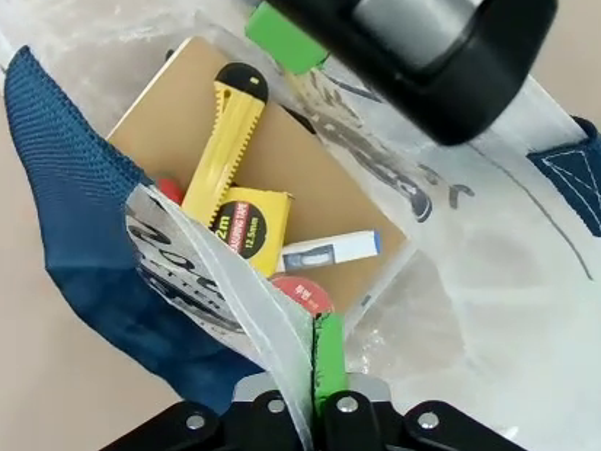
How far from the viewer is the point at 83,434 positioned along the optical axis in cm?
35.8

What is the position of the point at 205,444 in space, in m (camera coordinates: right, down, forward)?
(-0.019, 0.044, 0.100)

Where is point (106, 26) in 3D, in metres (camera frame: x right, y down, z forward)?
(-0.143, -0.144, 0.352)

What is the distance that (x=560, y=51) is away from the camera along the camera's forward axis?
1.623ft

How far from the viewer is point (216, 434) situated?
10.1 centimetres

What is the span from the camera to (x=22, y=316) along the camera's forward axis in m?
0.35

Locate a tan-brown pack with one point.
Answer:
[316,181]

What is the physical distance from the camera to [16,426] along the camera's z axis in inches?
13.51

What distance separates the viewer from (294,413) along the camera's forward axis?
108 millimetres

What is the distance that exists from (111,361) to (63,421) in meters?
0.06

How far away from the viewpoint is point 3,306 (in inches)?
13.53

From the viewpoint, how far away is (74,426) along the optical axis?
35.7 centimetres
